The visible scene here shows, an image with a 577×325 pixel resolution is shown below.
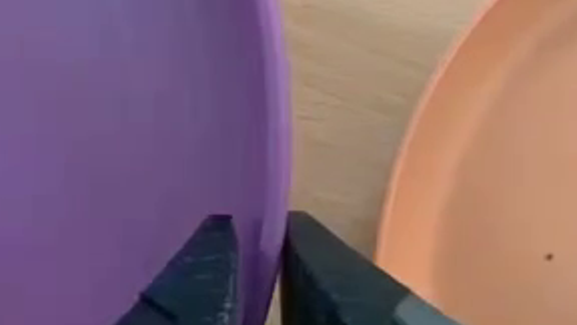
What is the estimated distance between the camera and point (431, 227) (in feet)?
0.480

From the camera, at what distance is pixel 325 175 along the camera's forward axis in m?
0.176

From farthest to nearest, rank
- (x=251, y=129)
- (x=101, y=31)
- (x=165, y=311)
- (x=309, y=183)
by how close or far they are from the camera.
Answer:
(x=309, y=183) > (x=101, y=31) > (x=251, y=129) > (x=165, y=311)

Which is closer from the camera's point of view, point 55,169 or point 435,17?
point 55,169

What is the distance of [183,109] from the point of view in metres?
0.122

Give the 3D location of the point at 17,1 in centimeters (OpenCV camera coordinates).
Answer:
(-6.3, -3.7, 14.2)

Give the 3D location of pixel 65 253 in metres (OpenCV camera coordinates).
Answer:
(-0.051, 0.021, 0.143)

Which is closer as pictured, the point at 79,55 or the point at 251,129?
the point at 251,129

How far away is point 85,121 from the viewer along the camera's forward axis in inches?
5.42

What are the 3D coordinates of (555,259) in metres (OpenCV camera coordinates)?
(0.055, 0.020, 0.146)

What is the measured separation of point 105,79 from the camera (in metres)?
0.133

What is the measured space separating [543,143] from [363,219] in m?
0.047

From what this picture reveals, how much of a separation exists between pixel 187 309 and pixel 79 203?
0.078 m

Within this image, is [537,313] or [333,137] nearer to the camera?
[537,313]

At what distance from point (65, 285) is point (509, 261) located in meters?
0.097

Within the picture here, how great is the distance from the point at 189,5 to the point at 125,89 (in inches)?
0.98

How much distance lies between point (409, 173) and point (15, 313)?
0.322 feet

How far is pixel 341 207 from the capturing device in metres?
0.173

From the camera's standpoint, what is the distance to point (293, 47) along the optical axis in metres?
0.183

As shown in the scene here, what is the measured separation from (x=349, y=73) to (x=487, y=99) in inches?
1.70

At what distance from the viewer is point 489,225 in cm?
14.7

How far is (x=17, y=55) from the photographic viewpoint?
145mm

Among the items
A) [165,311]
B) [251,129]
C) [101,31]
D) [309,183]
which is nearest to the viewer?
[165,311]
